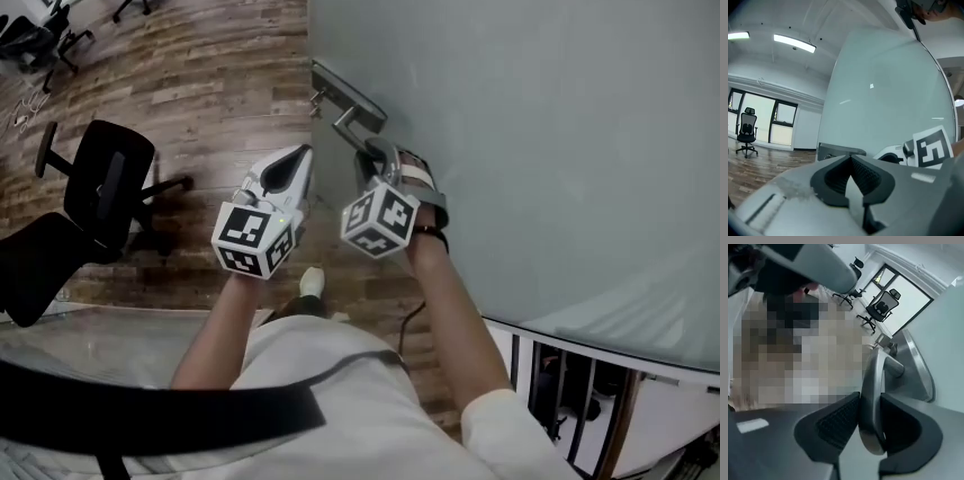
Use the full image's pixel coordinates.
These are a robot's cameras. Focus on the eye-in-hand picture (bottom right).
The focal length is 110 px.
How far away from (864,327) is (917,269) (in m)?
2.15

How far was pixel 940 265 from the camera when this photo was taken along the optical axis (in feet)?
4.21

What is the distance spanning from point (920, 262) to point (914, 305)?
1.31 meters

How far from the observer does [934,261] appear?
134.3 cm

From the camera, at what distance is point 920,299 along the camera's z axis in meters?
2.11

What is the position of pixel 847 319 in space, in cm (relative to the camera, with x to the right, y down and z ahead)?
(0.8, -91.3, 220.5)

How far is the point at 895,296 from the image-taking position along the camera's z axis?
6.906 ft

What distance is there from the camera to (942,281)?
1.37 meters

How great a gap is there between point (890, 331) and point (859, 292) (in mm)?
1477

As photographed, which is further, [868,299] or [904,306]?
[868,299]

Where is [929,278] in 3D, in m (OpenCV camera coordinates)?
(1.954, -1.978, 1.552)

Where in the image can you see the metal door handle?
(870, 376)

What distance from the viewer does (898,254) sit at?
1875 millimetres

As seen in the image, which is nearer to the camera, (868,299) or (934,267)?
(934,267)

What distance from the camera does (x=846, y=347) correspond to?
173.4 centimetres

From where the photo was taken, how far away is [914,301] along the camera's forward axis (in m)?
2.24

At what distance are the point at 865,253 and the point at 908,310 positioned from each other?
2.93m
